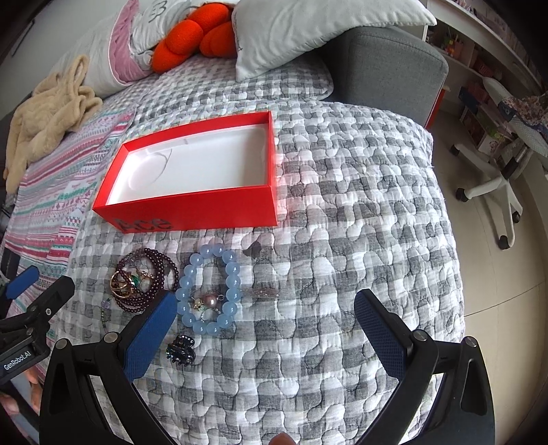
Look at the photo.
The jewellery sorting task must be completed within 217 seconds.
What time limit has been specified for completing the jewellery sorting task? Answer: 217 seconds
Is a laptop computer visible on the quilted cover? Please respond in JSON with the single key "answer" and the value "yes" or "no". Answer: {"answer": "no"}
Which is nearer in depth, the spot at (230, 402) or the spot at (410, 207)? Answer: the spot at (230, 402)
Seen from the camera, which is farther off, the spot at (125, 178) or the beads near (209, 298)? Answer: the spot at (125, 178)
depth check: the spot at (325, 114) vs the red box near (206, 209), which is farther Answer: the spot at (325, 114)
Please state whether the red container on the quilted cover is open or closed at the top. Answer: Open
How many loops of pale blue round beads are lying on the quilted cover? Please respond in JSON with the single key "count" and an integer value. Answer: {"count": 1}
